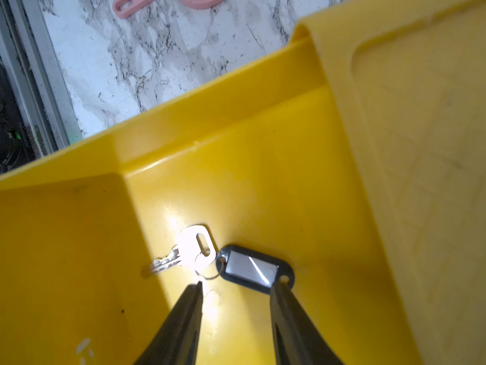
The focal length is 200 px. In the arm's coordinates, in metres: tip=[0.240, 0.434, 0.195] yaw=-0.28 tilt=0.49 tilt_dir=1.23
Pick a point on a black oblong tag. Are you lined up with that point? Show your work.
Black oblong tag: at (254, 268)
Spot straight below the gripper: (230, 272)
Gap right in the image ~ 0.014 m
Gap up in the image ~ 0.002 m
Image right, in the arm's axes = (cos(yaw), sin(yaw)) = (cos(-0.28), sin(-0.28)) = (0.961, -0.276)
Image up, in the arm's axes = (-sin(yaw), cos(yaw)) = (0.276, 0.961)
Move = gap right * image right + gap up * image up = 0.014 * (0.961, -0.276) + 0.002 * (0.276, 0.961) = (0.014, -0.002) m
New position = tip + move = (0.240, 0.434) + (0.014, -0.002) = (0.254, 0.432) m
Distance to move = sqrt(0.014**2 + (-0.002)**2) = 0.014 m
Lined up (within 0.02 m)? 0.014 < 0.02, so yes
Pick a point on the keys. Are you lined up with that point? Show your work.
Keys: at (190, 249)
Spot straight below the gripper: (230, 272)
Gap right in the image ~ -0.026 m
Gap up in the image ~ 0.010 m
Image right, in the arm's axes = (cos(yaw), sin(yaw)) = (cos(-0.28), sin(-0.28)) = (0.961, -0.276)
Image up, in the arm's axes = (-sin(yaw), cos(yaw)) = (0.276, 0.961)
Move = gap right * image right + gap up * image up = -0.026 * (0.961, -0.276) + 0.010 * (0.276, 0.961) = (-0.022, 0.017) m
New position = tip + move = (0.240, 0.434) + (-0.022, 0.017) = (0.218, 0.451) m
Distance to move = sqrt((-0.022)**2 + 0.017**2) = 0.028 m
Lined up (within 0.02 m)? 0.028 >= 0.02, so no
